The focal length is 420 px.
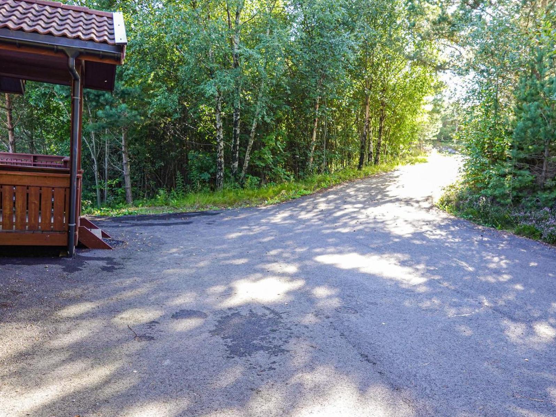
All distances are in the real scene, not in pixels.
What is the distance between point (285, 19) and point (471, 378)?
45.9ft

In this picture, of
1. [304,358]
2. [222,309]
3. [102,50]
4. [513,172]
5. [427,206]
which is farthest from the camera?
[427,206]

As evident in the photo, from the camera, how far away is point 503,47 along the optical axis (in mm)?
12008

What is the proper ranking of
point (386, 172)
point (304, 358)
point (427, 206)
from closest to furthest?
point (304, 358) < point (427, 206) < point (386, 172)

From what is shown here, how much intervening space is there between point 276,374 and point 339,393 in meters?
0.56

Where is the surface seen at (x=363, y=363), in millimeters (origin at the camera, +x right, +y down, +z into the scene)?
(763, 1375, 3710)

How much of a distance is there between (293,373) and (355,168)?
19651mm

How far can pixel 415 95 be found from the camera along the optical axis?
23.4 meters

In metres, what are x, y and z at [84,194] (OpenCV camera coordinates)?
(-8.35, -0.60, 18.83)

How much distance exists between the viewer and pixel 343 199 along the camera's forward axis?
47.1ft

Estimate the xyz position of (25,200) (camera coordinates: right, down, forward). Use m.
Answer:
(-3.65, -0.11, 6.37)

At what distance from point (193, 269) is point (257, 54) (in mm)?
7936

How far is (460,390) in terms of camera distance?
3.35 m

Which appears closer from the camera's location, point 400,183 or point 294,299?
point 294,299

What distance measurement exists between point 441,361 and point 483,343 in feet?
2.41

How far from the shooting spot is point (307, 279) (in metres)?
6.07

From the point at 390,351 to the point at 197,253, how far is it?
4199mm

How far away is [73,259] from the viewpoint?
649 centimetres

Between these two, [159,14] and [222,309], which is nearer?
[222,309]

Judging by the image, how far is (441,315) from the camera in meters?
4.91

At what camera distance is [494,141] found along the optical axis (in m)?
11.6

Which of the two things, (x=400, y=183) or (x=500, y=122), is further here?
(x=400, y=183)

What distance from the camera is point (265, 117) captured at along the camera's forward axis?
568 inches
